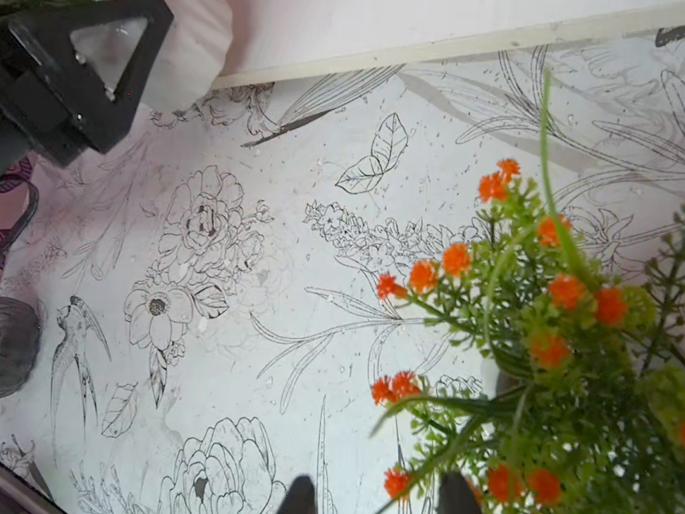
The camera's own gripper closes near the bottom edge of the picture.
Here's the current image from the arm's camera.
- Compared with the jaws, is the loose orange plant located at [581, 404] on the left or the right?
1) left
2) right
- 2) right
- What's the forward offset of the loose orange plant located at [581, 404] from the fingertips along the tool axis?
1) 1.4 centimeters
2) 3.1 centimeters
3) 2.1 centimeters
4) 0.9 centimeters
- 2) 3.1 centimeters
